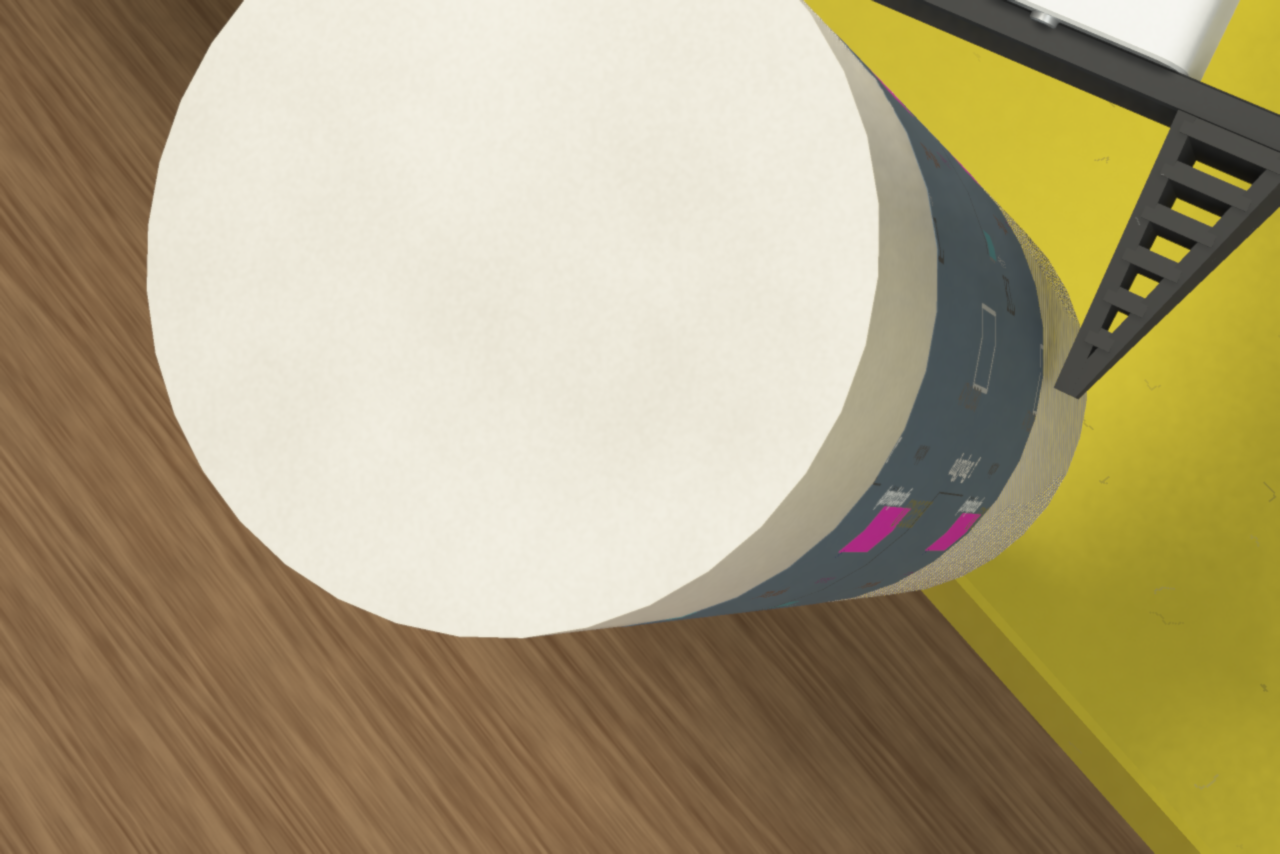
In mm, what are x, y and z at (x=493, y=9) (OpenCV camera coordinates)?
(-17, -48, 268)

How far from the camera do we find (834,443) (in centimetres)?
26.0

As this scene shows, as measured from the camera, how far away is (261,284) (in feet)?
0.900

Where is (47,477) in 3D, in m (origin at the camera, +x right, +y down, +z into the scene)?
(-0.382, 0.033, 1.517)

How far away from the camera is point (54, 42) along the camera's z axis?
1663mm

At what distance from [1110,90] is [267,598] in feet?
3.742

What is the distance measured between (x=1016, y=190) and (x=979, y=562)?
0.236 metres

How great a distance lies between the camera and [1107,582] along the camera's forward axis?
628mm

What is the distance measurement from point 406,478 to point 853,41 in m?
0.460

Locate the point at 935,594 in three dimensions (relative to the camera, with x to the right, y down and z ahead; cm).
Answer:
(8.2, 4.6, 64.9)

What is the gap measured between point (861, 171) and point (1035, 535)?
1.286 ft

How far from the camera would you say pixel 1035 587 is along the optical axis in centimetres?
62.8

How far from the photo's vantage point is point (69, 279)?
1.580 meters

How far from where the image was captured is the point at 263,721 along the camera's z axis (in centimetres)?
144.8

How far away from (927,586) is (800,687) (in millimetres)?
998

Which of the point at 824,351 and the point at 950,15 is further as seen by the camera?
the point at 950,15

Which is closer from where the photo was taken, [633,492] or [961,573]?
[633,492]

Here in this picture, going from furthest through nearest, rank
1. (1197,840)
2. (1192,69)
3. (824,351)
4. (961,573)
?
1. (1197,840)
2. (961,573)
3. (1192,69)
4. (824,351)

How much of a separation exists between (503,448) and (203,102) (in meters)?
0.056

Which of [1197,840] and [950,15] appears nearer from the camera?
[950,15]

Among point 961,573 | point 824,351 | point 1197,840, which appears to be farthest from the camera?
point 1197,840

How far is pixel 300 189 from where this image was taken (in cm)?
27.4

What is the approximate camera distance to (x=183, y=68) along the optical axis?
1.655 m
